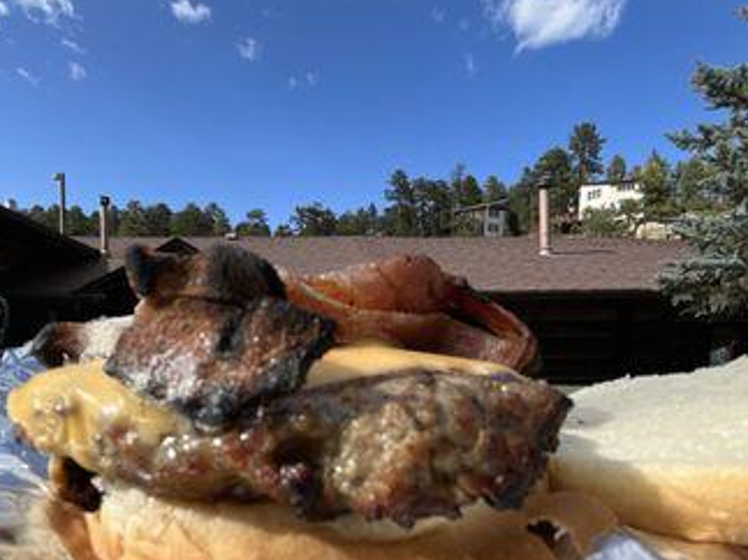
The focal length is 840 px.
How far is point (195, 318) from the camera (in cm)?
15.9
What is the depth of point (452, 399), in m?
0.153
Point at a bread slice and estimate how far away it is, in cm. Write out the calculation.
Position in the image: (318, 551)
Edge pixels: (77, 556), (610, 524)
Apparent size = sqrt((610 - 77)^2 + (556 - 524)^2) = 534 px
Real size: about 10.3 cm
Distance from the camera = focal length * real size / apparent size = 840 * 10.3 / 534 = 16.2 cm
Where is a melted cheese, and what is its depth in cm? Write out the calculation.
Position in the image: (119, 406)
Edge pixels: (12, 420), (499, 364)
Apparent size = sqrt((499 - 12)^2 + (420 - 364)^2) = 490 px
Real size: about 9.9 cm
Distance from the camera = focal length * real size / apparent size = 840 * 9.9 / 490 = 17.0 cm
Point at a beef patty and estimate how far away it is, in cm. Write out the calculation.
Position in the image: (355, 445)
Edge pixels: (63, 473), (559, 426)
Apparent size = sqrt((559 - 63)^2 + (473 - 426)^2) = 498 px
Real size: about 9.0 cm
Distance from the camera = focal length * real size / apparent size = 840 * 9.0 / 498 = 15.2 cm
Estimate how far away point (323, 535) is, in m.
0.161
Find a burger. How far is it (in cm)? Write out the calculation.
Position in the image: (295, 433)
Edge pixels: (8, 410), (550, 447)
Apparent size = sqrt((550 - 8)^2 + (447 - 410)^2) = 543 px
Real size: about 10.3 cm
Distance from the camera = focal length * real size / apparent size = 840 * 10.3 / 543 = 15.9 cm
